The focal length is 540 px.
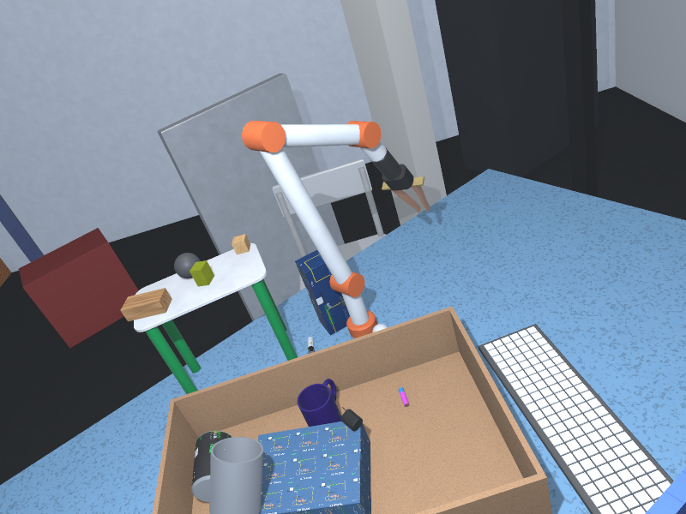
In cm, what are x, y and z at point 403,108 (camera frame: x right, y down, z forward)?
(28.1, -69.2, 249.7)

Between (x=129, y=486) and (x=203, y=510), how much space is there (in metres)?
0.205

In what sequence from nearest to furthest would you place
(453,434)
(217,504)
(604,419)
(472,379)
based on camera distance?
1. (217,504)
2. (604,419)
3. (453,434)
4. (472,379)

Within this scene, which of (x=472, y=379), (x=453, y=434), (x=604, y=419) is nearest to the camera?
(x=604, y=419)

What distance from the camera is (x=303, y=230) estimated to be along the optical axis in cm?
284.3

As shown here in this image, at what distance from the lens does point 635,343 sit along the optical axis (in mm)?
1025

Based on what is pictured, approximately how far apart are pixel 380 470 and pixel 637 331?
567 mm

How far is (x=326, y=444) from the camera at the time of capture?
0.946 meters

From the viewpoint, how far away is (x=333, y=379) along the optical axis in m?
1.117

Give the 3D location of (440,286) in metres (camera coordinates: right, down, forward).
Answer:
(0.241, 0.073, 1.328)

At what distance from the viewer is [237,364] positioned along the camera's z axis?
4.284ft

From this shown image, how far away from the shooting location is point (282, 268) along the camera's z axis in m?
2.846

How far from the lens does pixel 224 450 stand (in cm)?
88.0

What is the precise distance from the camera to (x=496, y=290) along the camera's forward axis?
1.257 metres

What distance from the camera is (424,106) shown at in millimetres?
2561

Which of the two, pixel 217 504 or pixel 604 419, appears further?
pixel 604 419

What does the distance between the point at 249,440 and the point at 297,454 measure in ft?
0.344

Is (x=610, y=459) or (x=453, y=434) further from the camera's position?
(x=453, y=434)

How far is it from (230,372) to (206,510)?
356 mm

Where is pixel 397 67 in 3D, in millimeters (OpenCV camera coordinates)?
(244, -850, 2404)

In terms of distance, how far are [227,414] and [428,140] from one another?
189.1 cm

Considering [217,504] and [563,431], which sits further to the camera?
[563,431]

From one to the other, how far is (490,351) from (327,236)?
407 mm
